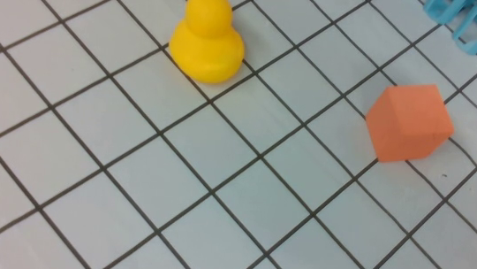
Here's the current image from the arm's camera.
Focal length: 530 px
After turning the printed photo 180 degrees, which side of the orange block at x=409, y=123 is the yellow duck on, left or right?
Right.
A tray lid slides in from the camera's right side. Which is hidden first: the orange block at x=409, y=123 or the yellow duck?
The orange block.
